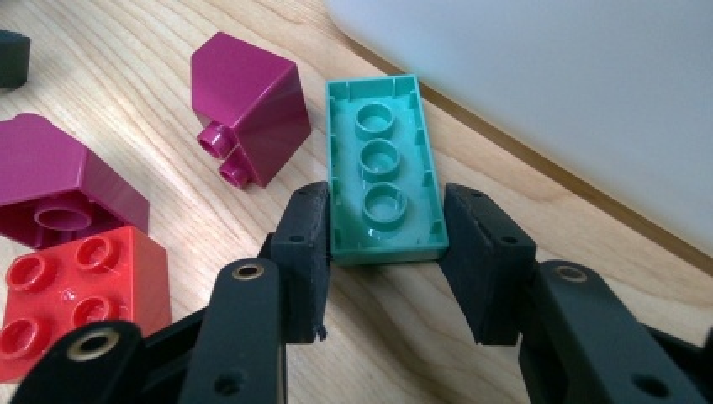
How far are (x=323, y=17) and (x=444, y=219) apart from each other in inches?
4.74

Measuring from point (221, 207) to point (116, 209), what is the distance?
0.097 ft

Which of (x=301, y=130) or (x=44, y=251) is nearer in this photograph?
(x=44, y=251)

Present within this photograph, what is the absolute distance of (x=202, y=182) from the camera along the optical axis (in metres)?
0.126

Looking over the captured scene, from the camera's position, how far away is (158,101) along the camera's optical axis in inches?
5.75

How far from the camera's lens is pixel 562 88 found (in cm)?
9.1

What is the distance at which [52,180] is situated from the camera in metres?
0.091

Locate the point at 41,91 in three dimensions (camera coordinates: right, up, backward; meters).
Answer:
(-0.132, 0.046, -0.153)

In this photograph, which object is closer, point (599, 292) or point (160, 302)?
point (599, 292)

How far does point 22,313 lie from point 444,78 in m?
0.133

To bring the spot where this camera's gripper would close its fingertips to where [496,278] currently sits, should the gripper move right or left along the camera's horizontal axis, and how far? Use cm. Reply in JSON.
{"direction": "right", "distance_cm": 1.8}

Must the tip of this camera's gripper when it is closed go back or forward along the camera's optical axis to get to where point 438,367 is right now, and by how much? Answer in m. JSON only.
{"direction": "back", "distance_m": 0.017}

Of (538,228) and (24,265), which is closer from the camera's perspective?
(24,265)

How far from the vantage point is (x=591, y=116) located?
0.297 feet

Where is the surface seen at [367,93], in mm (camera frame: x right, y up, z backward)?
(4, 36, -121)

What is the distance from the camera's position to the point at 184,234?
117 millimetres

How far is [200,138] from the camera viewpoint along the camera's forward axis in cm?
10.0

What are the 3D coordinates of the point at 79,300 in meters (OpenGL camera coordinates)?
(-0.068, -0.024, -0.089)

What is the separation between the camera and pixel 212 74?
106 mm

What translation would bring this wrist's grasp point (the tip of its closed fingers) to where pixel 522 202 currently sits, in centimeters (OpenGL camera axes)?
(4.4, 0.6, -0.4)

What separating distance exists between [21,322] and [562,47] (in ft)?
0.459

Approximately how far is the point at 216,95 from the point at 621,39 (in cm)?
9.8

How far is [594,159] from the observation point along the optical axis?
98mm

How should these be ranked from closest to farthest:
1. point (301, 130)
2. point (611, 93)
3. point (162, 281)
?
1. point (611, 93)
2. point (162, 281)
3. point (301, 130)

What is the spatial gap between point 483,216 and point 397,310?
0.040 meters

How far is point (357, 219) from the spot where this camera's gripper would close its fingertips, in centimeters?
1.8

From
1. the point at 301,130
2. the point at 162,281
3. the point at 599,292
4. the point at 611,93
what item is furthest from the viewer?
the point at 301,130
